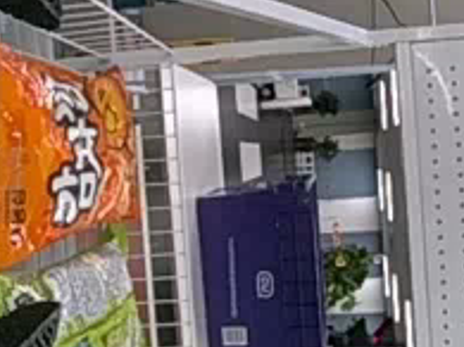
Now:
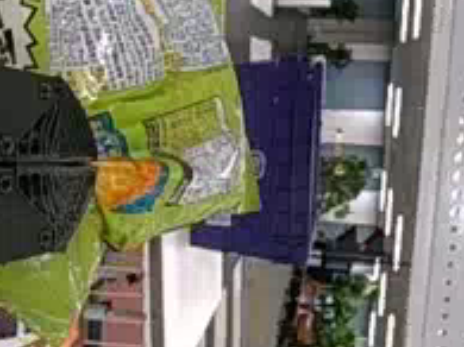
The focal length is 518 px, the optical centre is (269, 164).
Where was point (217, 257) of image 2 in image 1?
out of view
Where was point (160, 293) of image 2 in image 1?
out of view
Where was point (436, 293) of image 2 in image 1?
out of view
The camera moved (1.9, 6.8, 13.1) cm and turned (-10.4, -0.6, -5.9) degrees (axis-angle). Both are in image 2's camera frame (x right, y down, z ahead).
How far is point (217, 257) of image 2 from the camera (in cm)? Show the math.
Same point in image 1: out of view, so can't triangulate
Estimated depth ~ 172.5 cm
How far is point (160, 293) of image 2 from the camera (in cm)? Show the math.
Same point in image 1: out of view, so can't triangulate
Estimated depth ~ 122.3 cm
